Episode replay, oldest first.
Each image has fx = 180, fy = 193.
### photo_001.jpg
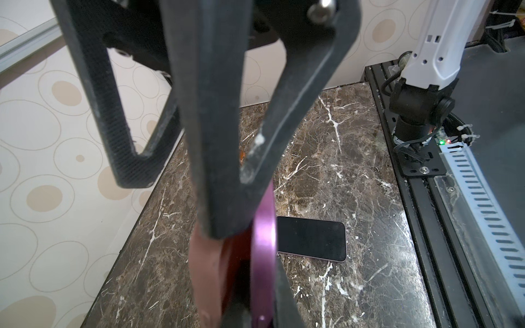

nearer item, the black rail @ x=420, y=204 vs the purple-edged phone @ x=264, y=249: The purple-edged phone
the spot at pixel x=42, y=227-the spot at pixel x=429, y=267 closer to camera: The spot at pixel x=429, y=267
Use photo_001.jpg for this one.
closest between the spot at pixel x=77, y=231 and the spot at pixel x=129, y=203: The spot at pixel x=77, y=231
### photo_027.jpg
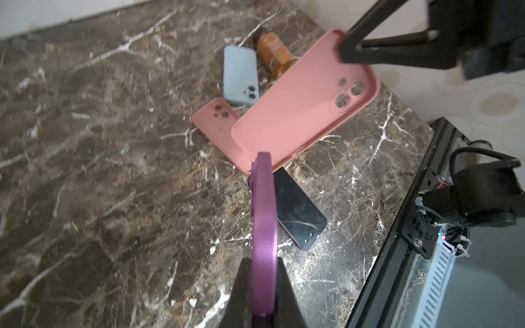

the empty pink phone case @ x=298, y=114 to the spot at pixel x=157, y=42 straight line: 38 centimetres
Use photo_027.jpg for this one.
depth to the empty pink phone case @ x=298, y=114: 20 centimetres
